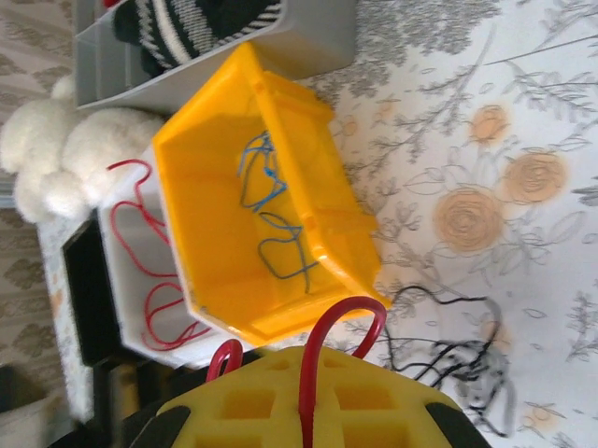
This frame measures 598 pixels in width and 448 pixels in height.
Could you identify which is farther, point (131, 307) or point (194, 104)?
point (131, 307)

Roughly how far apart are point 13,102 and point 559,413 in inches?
31.24

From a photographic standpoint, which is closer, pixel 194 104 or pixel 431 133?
pixel 431 133

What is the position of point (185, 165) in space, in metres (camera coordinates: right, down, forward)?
(-0.093, -0.046, 0.291)

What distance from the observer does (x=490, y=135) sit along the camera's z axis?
0.206 meters

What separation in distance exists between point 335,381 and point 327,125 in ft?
0.749

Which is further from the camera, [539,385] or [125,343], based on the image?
[125,343]

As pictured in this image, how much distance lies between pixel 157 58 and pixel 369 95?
0.165 meters

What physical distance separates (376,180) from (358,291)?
0.084 m

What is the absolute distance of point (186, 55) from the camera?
0.876 ft

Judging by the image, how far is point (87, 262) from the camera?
17.21 inches

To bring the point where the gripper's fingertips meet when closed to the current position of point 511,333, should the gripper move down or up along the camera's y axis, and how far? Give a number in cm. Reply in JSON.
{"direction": "down", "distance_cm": 2.6}

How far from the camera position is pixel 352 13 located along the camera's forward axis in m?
0.252

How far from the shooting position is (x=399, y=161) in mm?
241

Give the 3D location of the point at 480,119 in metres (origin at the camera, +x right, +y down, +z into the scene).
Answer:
(0.103, -0.060, 0.209)

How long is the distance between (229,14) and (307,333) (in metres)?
0.239

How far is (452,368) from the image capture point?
22.2 cm

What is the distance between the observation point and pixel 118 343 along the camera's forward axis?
0.427m

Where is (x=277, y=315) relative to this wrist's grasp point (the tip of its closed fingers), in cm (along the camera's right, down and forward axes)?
(-1.8, 2.8, 16.0)

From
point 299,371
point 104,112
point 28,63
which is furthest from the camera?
point 28,63

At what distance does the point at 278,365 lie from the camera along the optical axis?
0.080 metres

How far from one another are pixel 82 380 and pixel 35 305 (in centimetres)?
24.9

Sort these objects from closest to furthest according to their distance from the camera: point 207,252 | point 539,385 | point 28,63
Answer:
point 539,385
point 207,252
point 28,63

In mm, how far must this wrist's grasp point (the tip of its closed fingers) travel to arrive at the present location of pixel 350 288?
119

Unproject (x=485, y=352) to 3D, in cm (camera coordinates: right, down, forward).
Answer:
(10.7, 7.5, 21.0)

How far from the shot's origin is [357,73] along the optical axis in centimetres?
26.0

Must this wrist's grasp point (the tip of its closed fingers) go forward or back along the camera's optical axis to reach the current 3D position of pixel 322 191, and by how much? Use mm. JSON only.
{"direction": "forward", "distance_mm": 127}
